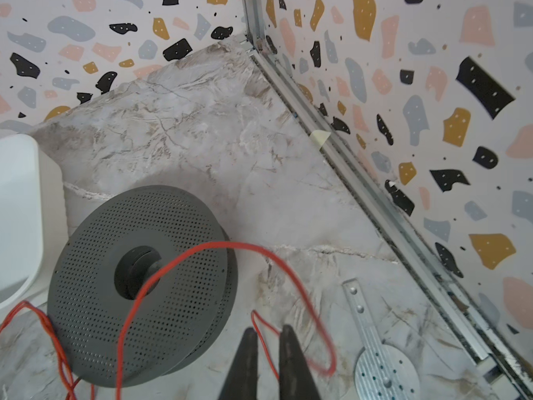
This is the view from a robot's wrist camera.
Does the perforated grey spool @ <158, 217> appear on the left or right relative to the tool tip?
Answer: left
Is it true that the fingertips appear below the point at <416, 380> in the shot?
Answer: no
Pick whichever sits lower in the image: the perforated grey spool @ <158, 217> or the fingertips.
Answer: the fingertips
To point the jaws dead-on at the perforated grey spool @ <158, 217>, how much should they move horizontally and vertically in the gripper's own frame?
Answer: left by 0.13m and down by 0.08m
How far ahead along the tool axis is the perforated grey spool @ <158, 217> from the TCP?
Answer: about 0.21m
